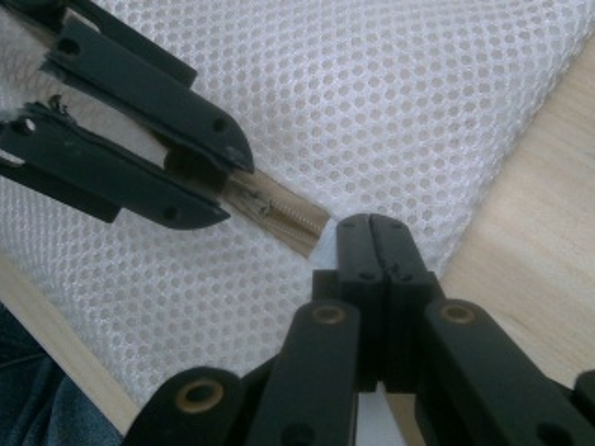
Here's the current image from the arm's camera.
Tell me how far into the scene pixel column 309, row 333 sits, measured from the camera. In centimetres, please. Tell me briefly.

About 6.3 centimetres.

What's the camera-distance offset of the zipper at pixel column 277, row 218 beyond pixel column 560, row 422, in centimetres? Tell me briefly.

That's about 7.2 centimetres.

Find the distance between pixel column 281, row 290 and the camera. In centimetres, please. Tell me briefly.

Roughly 11.2 centimetres.

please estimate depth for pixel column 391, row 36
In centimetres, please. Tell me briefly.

It's roughly 11.7 centimetres from the lens.

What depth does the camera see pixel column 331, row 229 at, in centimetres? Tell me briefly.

It's 11.0 centimetres away.

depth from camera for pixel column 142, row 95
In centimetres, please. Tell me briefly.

The camera is 8.3 centimetres from pixel column 142, row 95.

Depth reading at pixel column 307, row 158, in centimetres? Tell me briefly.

I'd say 11.7 centimetres.

